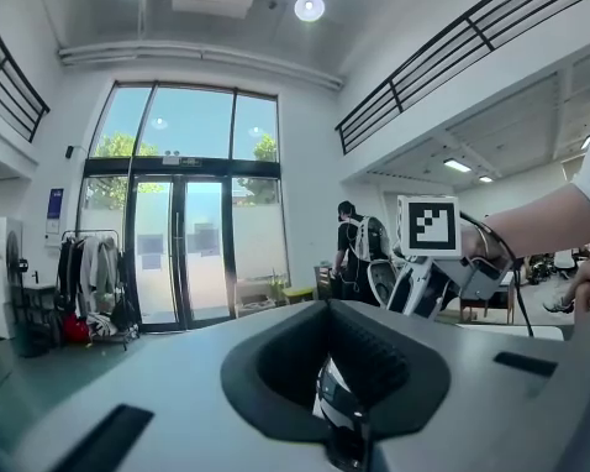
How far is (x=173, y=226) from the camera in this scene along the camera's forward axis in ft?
10.51

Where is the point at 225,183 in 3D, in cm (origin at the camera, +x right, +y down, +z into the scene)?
(-139.8, -100.3, 356.2)

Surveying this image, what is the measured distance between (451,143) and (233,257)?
4.70m

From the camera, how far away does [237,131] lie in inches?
148.51

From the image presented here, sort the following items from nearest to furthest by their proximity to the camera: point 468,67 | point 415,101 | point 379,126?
point 468,67, point 415,101, point 379,126

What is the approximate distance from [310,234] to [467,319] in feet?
10.61

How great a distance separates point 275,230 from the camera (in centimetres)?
387.7

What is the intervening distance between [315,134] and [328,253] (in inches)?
114.85

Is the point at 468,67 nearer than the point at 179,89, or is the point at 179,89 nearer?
the point at 468,67

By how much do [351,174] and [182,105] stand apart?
418.9cm

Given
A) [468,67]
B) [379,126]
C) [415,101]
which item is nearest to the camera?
[468,67]

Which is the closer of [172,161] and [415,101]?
[415,101]

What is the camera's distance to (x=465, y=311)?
205.5 centimetres

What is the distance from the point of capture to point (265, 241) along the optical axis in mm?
3793

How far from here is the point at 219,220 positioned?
3493mm

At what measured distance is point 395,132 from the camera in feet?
8.74

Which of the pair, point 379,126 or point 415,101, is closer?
point 415,101

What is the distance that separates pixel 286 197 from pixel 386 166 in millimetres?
2654

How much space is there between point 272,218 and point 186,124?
2763 millimetres

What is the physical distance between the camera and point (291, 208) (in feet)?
12.67

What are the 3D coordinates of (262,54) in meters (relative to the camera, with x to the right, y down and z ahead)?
(-0.966, -4.165, 3.225)

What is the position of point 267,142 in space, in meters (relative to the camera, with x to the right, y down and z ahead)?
(-0.694, -2.123, 3.996)

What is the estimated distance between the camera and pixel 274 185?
394.8 centimetres
